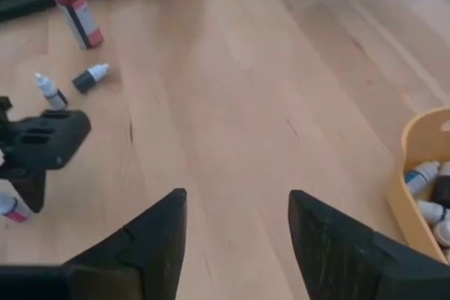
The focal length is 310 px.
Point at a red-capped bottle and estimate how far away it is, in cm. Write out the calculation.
Pixel: (77, 17)
Edges: (67, 18), (88, 8)
Apparent span = sqrt((88 - 67)^2 + (18 - 8)^2) = 23 px
Real span ≈ 2.9 cm
Depth = focal length * real span / apparent span = 310 * 2.9 / 23 = 39.1 cm
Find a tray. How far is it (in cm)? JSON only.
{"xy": [427, 138], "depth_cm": 24.6}
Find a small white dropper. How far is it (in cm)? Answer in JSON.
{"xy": [48, 90], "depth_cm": 35.1}
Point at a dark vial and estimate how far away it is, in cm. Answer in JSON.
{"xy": [89, 77], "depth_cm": 37.9}
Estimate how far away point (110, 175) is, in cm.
32.3
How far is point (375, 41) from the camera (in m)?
0.374
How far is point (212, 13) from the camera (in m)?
0.438
